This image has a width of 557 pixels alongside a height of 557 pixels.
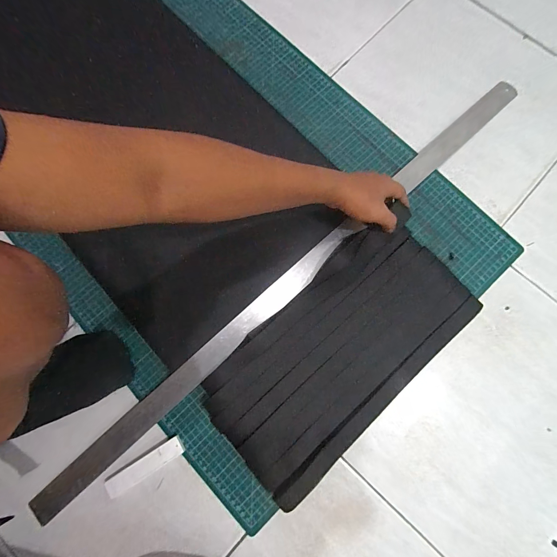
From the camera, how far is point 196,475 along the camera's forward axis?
0.44 m

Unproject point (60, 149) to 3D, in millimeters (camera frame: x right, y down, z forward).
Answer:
(-145, -86, 203)

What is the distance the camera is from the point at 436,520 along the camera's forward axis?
42.1cm

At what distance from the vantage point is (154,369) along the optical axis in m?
0.46

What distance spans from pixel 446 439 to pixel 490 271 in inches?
10.45

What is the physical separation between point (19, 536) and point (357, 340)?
541 millimetres

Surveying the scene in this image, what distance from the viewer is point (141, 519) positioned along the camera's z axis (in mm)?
421

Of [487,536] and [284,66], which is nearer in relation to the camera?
[487,536]

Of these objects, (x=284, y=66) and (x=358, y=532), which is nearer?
(x=358, y=532)

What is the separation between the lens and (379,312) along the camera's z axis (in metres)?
0.46

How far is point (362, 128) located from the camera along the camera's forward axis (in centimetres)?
54.3

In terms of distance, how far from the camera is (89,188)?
0.21m

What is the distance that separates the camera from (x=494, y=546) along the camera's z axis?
414mm

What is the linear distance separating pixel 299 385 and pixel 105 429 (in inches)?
11.36

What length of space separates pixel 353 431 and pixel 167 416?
0.882ft

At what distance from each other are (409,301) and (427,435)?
19.5 cm

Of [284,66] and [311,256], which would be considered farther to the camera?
[284,66]

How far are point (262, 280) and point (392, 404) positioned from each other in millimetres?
269

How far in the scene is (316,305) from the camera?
0.46 metres

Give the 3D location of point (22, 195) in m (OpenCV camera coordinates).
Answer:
(-0.155, -0.050, 0.185)

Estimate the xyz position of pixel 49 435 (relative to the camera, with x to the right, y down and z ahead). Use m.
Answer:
(-0.324, 0.222, 0.433)
